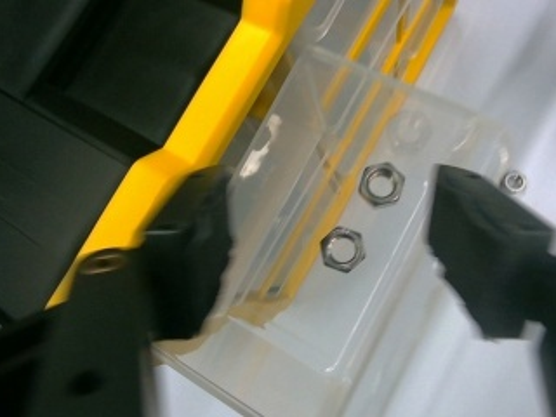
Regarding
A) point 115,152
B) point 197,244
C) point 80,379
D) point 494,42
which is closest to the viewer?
point 80,379

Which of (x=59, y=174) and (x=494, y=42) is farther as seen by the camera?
(x=494, y=42)

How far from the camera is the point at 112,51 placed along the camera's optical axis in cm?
14.0

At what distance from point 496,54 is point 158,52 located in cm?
41.4

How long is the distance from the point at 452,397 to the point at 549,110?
1.040ft

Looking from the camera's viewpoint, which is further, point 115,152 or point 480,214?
point 115,152

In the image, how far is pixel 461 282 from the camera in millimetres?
88

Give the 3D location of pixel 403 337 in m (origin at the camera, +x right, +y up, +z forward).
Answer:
(0.130, -0.134, 0.381)

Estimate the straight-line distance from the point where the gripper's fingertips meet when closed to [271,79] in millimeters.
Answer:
54

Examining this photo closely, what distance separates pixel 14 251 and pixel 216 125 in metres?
0.07

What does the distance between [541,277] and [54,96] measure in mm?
158

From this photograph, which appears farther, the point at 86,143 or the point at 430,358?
the point at 430,358

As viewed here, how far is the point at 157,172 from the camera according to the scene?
0.12 m

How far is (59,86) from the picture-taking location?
0.462 feet

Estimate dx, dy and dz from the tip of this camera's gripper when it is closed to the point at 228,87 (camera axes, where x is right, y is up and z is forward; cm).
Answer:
(-2.9, 3.5, 1.8)

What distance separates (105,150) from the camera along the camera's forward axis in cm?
12.4

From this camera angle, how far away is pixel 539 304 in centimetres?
7.4

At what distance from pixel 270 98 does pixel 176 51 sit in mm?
36

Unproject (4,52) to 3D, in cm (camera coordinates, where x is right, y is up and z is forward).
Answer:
(-9.9, 5.6, 14.3)

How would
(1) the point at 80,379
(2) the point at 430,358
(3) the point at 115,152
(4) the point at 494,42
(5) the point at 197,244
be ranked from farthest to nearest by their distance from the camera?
(4) the point at 494,42 → (2) the point at 430,358 → (3) the point at 115,152 → (5) the point at 197,244 → (1) the point at 80,379

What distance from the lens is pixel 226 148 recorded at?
13.5 centimetres

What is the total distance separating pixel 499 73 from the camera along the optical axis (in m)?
0.40

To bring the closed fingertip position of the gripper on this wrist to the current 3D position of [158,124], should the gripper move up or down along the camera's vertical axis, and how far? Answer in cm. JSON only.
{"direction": "up", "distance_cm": 2.4}

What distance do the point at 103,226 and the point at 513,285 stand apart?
11.1 cm

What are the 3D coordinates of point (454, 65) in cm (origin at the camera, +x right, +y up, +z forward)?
(20.2, 16.4, 41.6)

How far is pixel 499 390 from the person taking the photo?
35.0cm

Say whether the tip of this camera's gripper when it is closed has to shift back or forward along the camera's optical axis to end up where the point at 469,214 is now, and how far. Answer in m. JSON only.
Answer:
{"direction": "back", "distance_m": 0.025}
